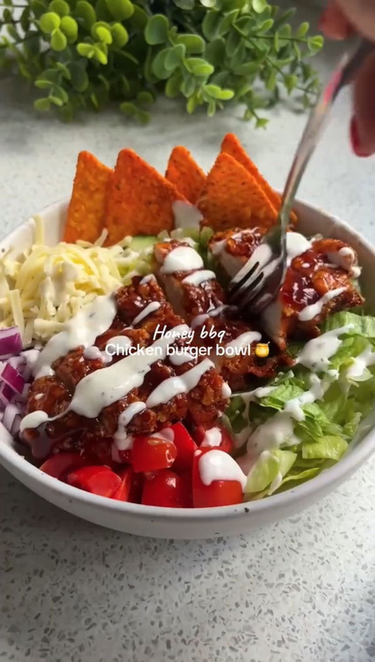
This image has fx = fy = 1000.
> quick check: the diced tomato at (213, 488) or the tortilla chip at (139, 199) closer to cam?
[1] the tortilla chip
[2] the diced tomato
[2] the diced tomato
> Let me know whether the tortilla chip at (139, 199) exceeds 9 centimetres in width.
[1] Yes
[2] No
[2] No
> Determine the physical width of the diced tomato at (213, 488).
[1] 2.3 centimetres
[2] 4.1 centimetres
[1] 2.3 centimetres
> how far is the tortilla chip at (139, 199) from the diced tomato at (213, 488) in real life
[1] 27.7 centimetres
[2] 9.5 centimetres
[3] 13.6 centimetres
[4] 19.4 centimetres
[4] 19.4 centimetres
